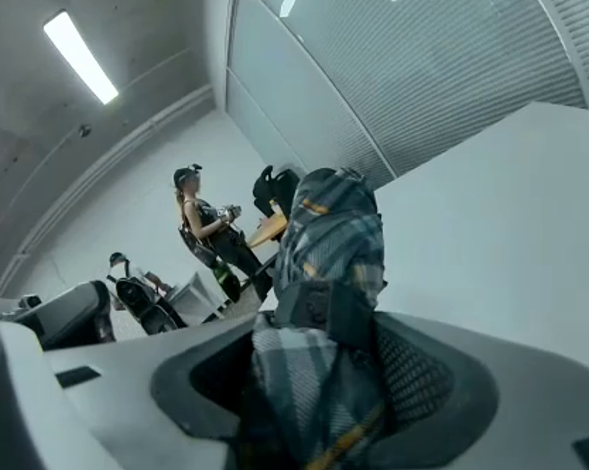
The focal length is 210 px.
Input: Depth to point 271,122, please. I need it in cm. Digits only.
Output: 196.0
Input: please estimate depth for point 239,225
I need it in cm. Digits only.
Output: 299.7
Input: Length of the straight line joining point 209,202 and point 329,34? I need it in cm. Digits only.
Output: 255.1
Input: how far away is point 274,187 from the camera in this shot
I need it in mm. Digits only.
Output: 1049
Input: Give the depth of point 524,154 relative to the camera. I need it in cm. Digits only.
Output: 27.2
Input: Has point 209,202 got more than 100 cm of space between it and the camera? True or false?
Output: true
